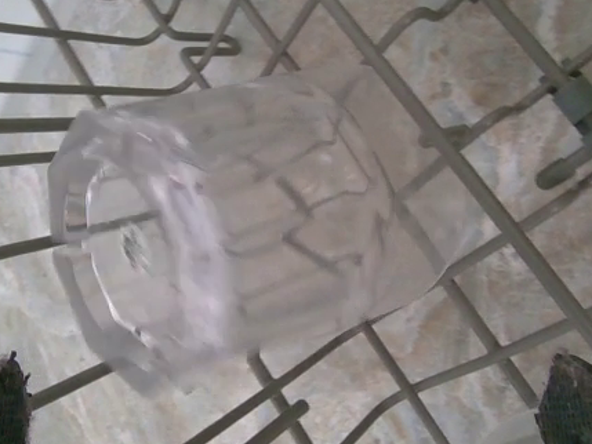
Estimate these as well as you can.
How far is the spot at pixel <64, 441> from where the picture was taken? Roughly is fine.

0.42 meters or so.

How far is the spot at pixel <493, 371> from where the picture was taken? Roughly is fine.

0.22 meters or so.

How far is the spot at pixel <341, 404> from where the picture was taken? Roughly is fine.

0.26 meters or so.

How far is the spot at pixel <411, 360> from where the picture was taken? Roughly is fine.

0.24 meters or so.

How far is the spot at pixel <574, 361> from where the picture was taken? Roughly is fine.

0.09 meters or so.

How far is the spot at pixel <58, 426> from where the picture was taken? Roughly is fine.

0.42 meters or so.

